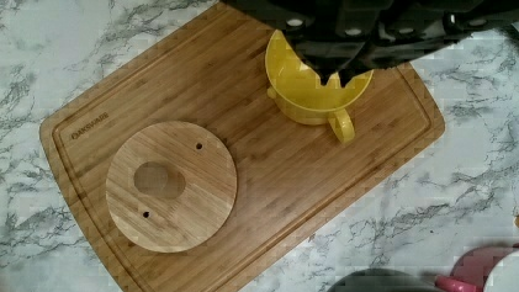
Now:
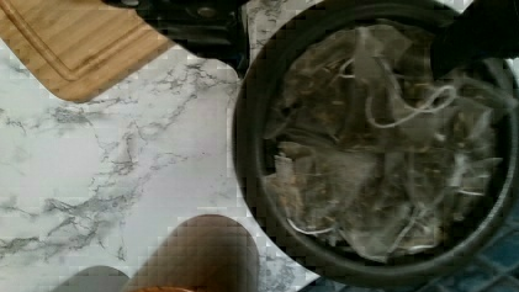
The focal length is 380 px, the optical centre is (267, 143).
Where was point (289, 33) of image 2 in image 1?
out of view
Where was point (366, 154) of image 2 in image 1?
out of view
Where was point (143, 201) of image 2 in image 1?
out of view
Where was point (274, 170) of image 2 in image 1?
out of view
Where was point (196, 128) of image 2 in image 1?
out of view
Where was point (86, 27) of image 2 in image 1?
[185, 275]
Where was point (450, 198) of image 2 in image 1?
out of view
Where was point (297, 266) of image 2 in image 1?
out of view
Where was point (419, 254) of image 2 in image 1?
out of view
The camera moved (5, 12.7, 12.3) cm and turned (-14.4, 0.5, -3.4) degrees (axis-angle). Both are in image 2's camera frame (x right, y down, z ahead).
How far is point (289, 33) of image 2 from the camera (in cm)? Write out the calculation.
In image 1: out of view, so can't triangulate
Estimated depth ≈ 20.1 cm
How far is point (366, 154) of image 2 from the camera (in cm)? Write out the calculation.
In image 1: out of view, so can't triangulate
Estimated depth ≈ 19.3 cm
